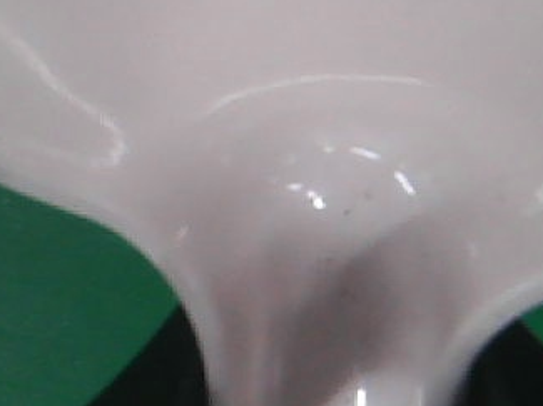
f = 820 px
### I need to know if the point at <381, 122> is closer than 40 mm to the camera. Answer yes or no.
no

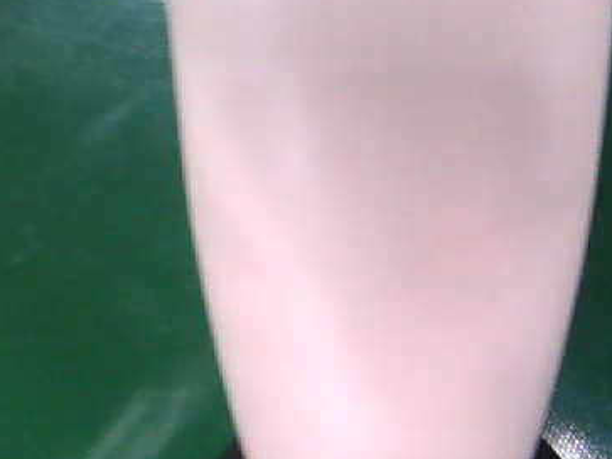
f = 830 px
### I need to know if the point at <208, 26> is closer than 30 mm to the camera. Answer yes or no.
no

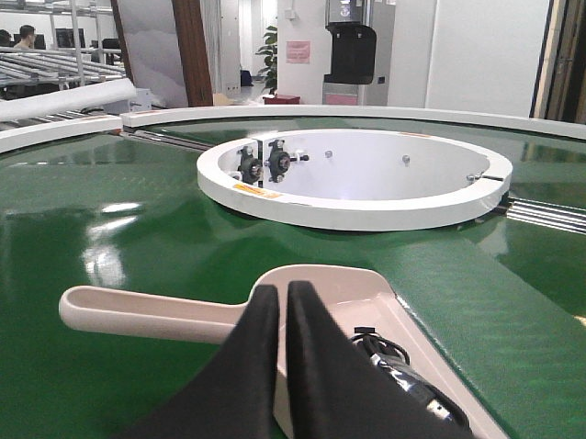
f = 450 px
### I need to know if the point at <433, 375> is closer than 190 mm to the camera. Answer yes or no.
no

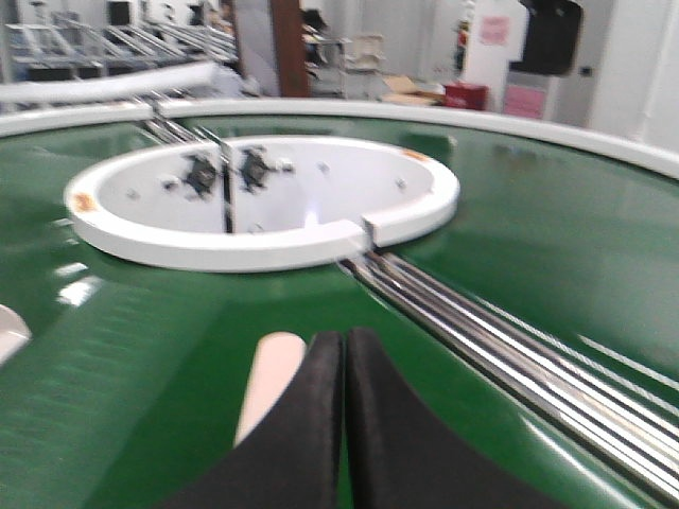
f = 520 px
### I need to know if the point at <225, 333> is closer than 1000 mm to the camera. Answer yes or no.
yes

